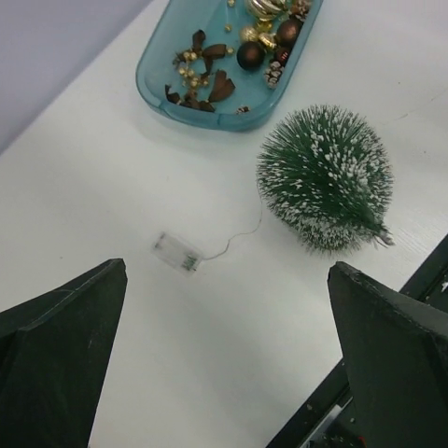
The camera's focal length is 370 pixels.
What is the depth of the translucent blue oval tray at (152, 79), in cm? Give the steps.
Actual span ~ 25.6 cm
Edges: (137, 66), (296, 66)
Span in pixels = 296 - 137 = 159 px
Distance from the camera = focal length * actual span / span in pixels = 370 * 25.6 / 159 = 59.6 cm
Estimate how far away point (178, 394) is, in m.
0.513
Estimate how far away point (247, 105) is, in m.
0.617
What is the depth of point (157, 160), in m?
0.633
